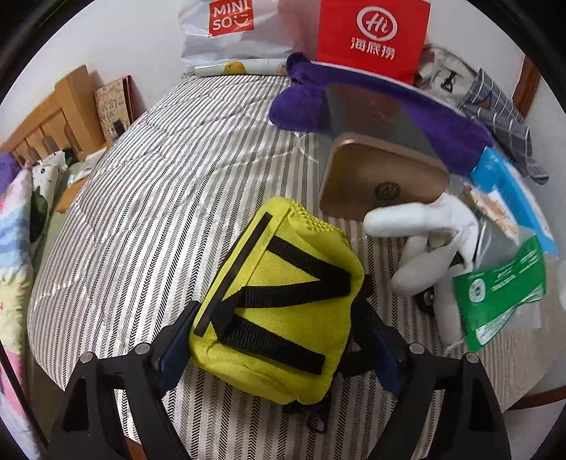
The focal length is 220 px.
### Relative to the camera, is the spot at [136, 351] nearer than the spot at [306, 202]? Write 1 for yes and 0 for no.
1

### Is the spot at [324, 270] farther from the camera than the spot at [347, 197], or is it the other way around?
The spot at [347, 197] is the more distant one.

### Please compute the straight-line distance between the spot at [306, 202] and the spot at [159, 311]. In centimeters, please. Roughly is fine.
I get 13cm.

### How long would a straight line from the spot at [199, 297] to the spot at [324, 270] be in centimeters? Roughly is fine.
About 7cm.

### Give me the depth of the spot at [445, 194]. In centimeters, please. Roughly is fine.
I'd say 11cm.

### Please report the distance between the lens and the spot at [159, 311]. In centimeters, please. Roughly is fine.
The depth is 11cm.

